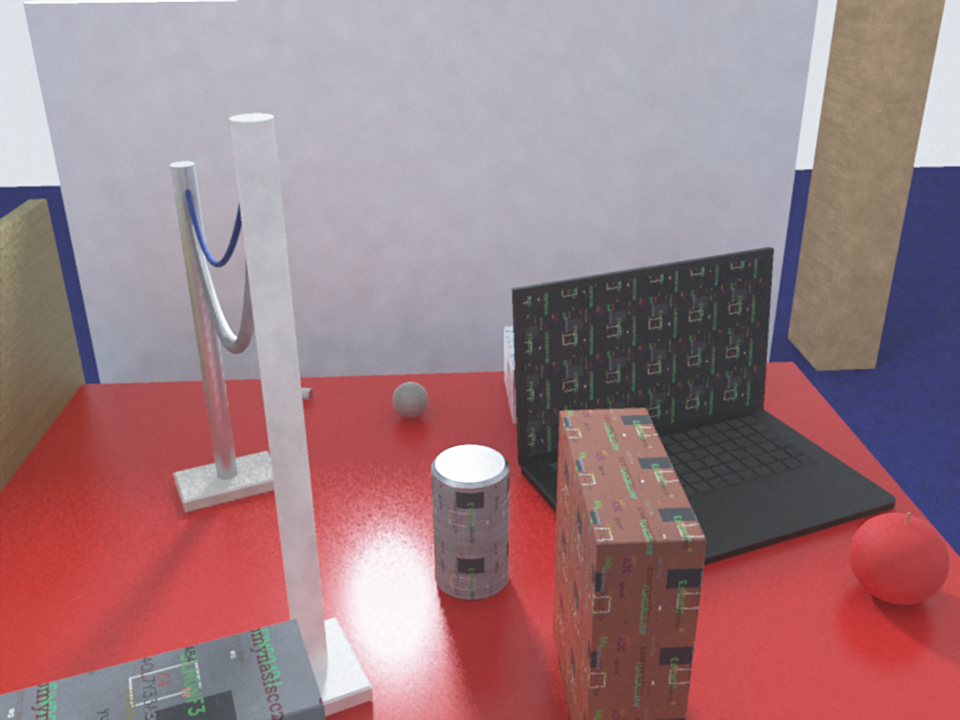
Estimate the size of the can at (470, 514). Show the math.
Physical span ≈ 13.3 cm
Endpoints: (470, 445), (470, 600)
Apparent span = 600 - 445 = 155 px
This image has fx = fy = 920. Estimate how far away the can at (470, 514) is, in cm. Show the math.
Distance from the camera = focal length × physical span / apparent span = 920 × 13.3 / 155 = 78.9 cm
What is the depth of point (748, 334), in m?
1.05
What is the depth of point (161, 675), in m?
0.43
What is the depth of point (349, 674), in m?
0.70
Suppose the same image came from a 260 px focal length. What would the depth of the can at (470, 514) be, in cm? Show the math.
Distance from the camera = focal length × physical span / apparent span = 260 × 13.3 / 155 = 22.3 cm
